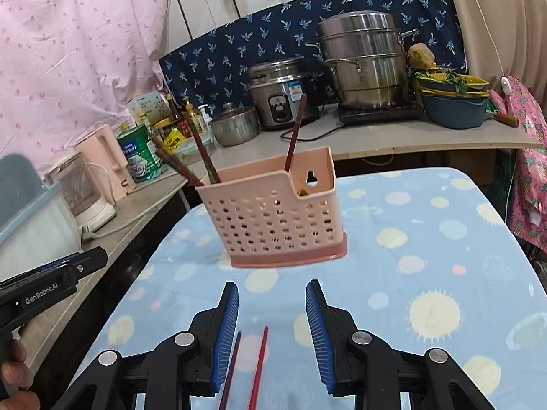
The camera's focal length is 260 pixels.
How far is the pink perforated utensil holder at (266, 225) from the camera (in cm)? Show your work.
Real size ≈ 15.7 cm
Edge pixels: (261, 159), (282, 266)
Size in pixels = √((282 − 261)² + (266 − 159)²) = 109 px
Distance = focal length × real size ÷ size in pixels = 260 × 15.7 ÷ 109 = 37.4 cm
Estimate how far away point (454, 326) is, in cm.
21.0
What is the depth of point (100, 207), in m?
0.617
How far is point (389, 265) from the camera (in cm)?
31.5
